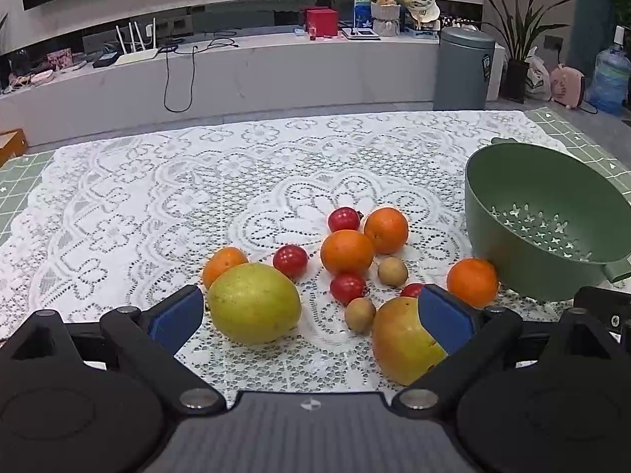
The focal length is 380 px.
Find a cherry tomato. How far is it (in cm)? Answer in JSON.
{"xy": [289, 260], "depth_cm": 33.2}
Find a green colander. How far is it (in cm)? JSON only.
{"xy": [554, 228], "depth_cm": 37.7}
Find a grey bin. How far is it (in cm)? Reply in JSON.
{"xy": [465, 56], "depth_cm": 139.4}
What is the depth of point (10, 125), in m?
1.438
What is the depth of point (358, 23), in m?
1.689
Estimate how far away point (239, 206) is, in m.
0.432
